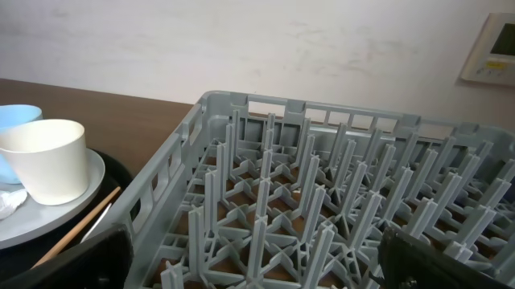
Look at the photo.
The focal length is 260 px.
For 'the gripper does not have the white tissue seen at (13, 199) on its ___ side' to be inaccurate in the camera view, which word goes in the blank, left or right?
left
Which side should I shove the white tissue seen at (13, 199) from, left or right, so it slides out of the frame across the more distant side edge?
left
